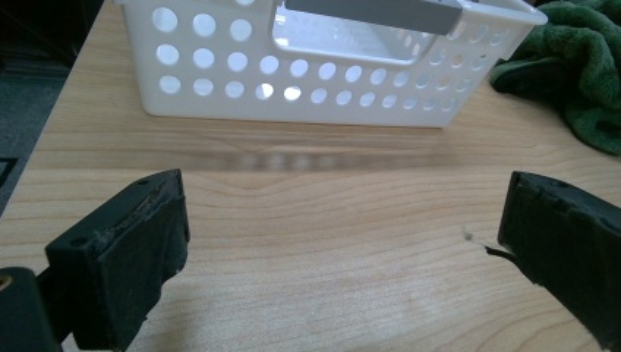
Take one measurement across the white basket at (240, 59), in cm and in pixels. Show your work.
Real span ≈ 19.0 cm
Edges: (135, 63), (495, 63)
Span in the image = 495 - 135 = 360 px
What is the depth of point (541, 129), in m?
0.266
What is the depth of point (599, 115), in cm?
27.0
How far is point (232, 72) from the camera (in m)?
0.152
